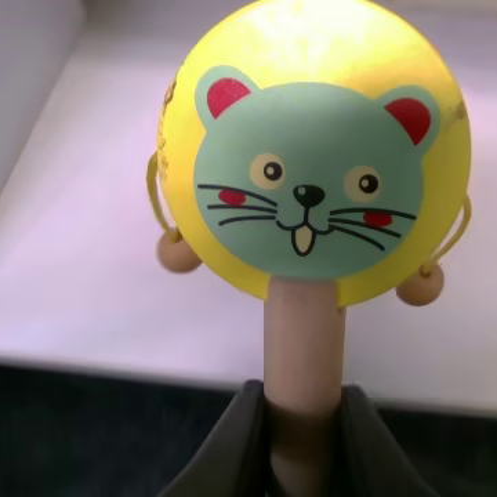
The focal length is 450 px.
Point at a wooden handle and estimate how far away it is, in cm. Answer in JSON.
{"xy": [303, 315], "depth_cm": 8.0}
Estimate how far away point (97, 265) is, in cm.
17.2
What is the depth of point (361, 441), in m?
0.07
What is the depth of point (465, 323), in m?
0.17
